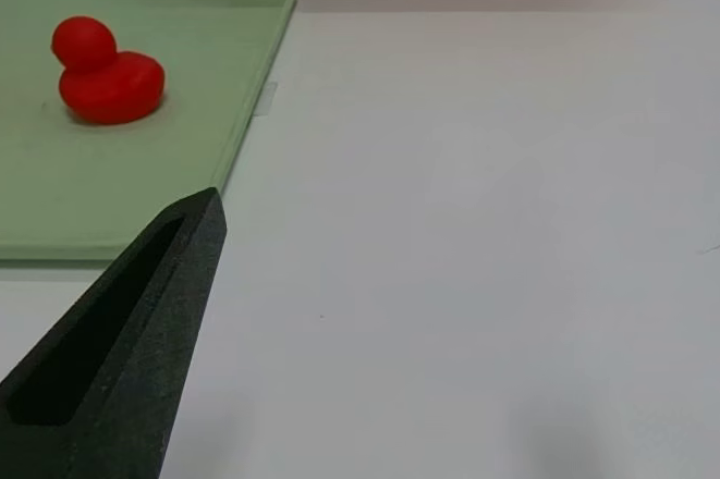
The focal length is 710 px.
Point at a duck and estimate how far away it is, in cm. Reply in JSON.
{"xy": [105, 72], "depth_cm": 31.5}
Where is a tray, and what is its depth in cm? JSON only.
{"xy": [1, 203], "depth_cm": 28.6}
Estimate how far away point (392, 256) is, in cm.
26.5
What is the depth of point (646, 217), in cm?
28.1
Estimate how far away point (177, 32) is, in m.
0.385
